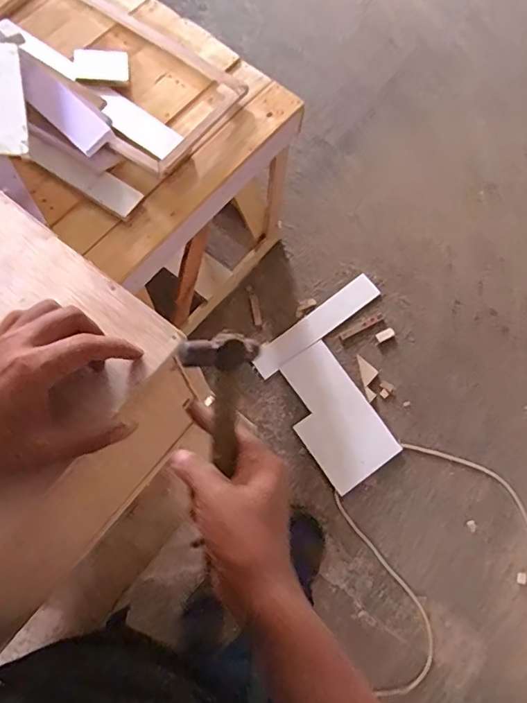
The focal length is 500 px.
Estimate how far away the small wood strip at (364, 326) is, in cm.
158.8
